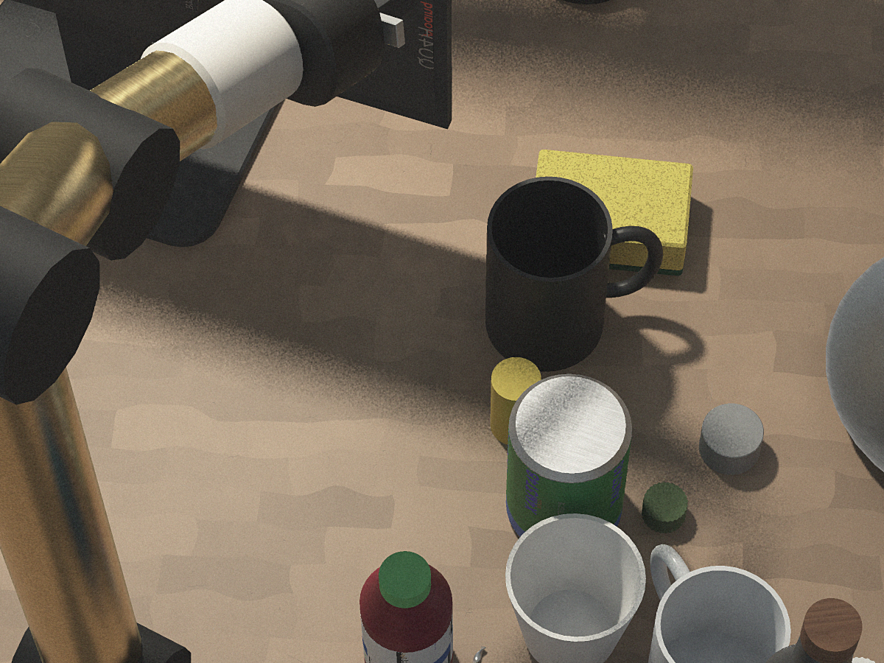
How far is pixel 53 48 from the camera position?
1.72 metres

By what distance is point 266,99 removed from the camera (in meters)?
1.19

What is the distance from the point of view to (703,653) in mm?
1489

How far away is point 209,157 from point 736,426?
16.22 inches

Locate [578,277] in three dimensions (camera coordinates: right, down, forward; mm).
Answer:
(85, -34, 1503)

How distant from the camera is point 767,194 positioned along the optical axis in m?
1.67

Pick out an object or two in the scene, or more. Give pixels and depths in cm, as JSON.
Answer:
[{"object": "cup", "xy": [574, 587], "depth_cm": 150.9}, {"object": "cylinder", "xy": [731, 438], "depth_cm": 154.2}]

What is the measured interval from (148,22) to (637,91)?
0.36 m

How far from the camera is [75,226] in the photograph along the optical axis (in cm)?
102.8

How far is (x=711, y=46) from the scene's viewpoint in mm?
1732

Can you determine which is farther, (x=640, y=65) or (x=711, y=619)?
(x=640, y=65)

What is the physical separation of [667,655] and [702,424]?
202mm

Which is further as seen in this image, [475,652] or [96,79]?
[96,79]

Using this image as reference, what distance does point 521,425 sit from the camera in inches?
57.11

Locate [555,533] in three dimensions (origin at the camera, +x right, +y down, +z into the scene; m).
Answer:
(0.068, 0.122, 1.463)

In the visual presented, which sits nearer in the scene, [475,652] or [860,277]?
[475,652]

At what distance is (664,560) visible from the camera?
144.4cm

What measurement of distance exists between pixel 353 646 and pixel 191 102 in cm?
46.1
